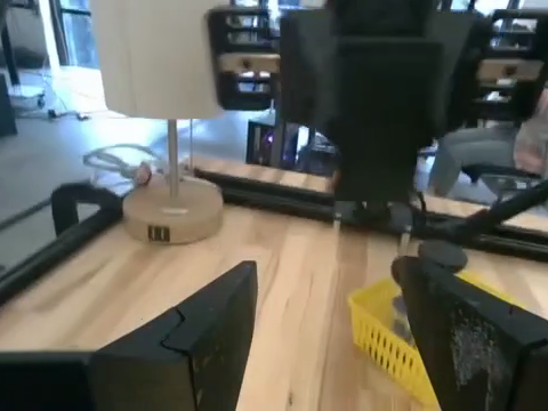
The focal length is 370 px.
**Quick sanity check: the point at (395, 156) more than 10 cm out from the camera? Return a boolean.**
true

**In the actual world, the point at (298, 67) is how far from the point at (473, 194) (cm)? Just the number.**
238.2

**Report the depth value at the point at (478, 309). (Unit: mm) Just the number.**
69

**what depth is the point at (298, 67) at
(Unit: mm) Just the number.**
184

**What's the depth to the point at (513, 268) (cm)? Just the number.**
50.8

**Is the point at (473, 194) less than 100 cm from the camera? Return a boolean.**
false

